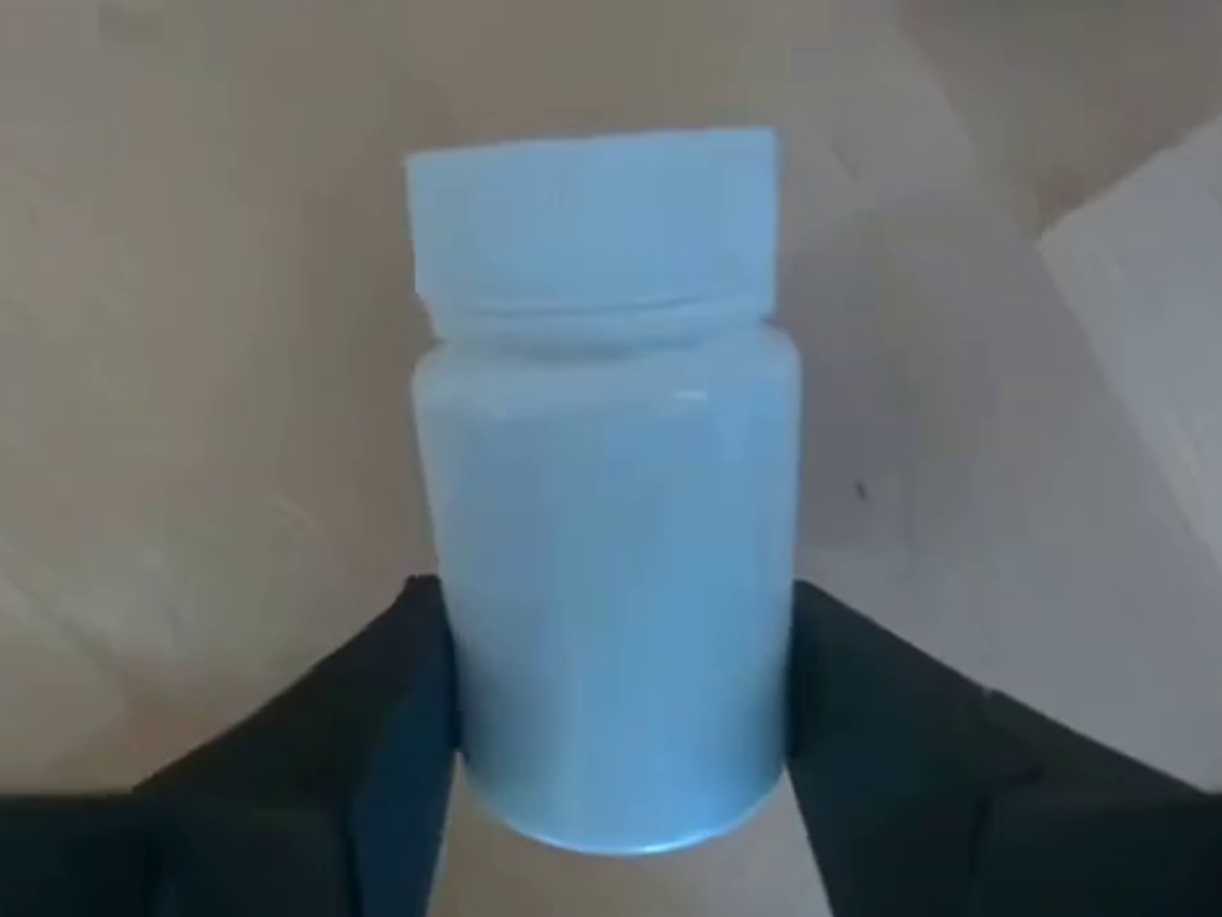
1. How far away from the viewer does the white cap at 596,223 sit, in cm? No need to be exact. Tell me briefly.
The white cap at 596,223 appears at a camera distance of 7 cm.
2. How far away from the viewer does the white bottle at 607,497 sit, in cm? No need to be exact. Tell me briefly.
The white bottle at 607,497 appears at a camera distance of 8 cm.
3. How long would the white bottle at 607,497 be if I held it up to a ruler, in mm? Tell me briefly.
A ruler laid along the white bottle at 607,497 would read about 71 mm.
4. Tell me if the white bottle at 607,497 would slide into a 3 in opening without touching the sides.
Yes.
